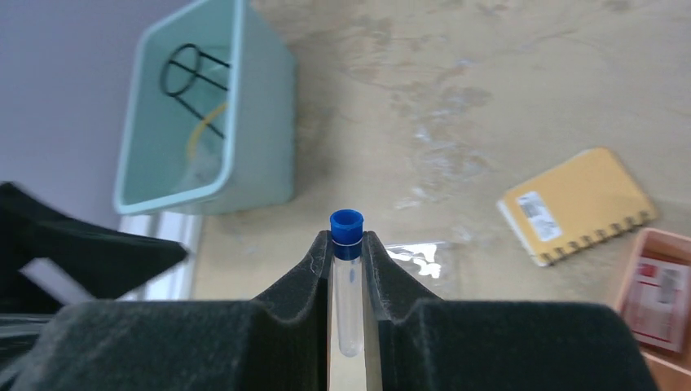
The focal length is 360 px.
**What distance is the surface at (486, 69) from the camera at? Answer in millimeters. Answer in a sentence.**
The camera is separated from the surface at (486, 69) by 416 millimeters.

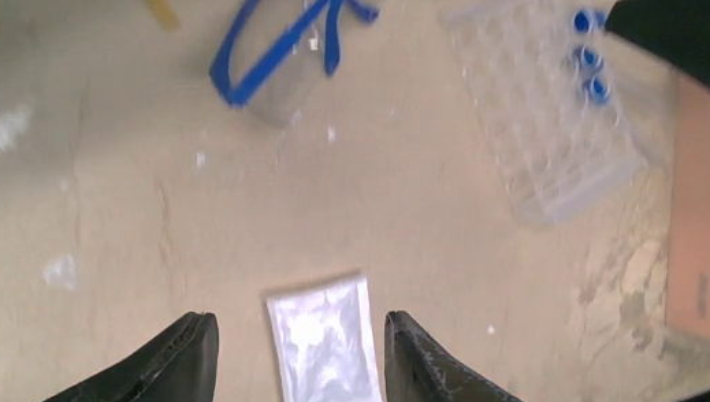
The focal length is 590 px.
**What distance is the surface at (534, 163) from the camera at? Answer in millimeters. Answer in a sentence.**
The camera is separated from the surface at (534, 163) by 374 millimeters.

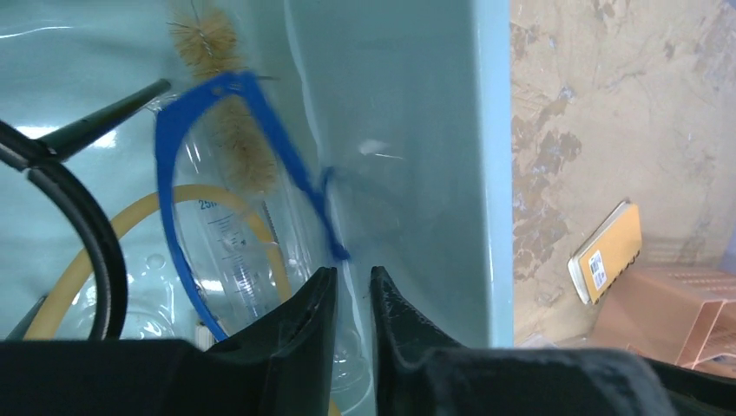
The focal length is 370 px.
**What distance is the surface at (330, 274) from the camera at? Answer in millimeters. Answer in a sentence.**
The camera is separated from the surface at (330, 274) by 130 millimeters.

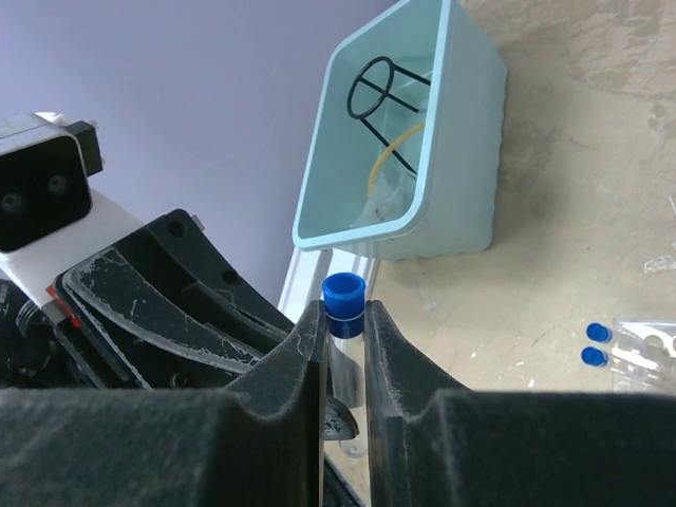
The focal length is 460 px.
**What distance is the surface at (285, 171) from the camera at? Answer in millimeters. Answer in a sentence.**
The camera is separated from the surface at (285, 171) by 821 millimeters.

